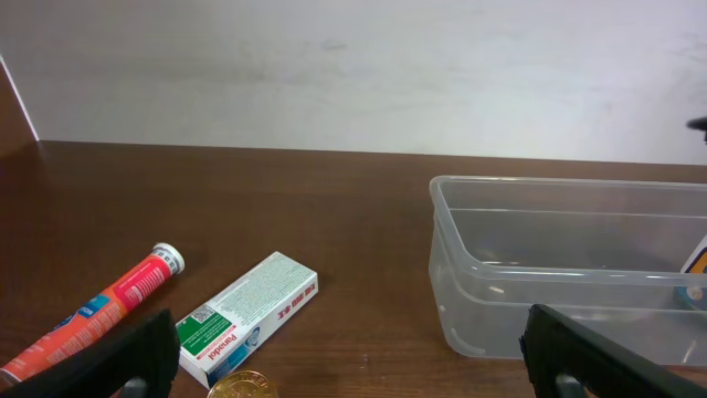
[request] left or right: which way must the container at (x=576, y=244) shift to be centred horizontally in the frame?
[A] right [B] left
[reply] [B]
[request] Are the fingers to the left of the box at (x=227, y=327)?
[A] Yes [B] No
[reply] [B]
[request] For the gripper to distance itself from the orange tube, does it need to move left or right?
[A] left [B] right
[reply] [B]
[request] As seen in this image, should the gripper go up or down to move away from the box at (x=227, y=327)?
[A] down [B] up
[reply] [B]
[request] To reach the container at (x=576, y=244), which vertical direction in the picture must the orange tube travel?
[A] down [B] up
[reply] [B]
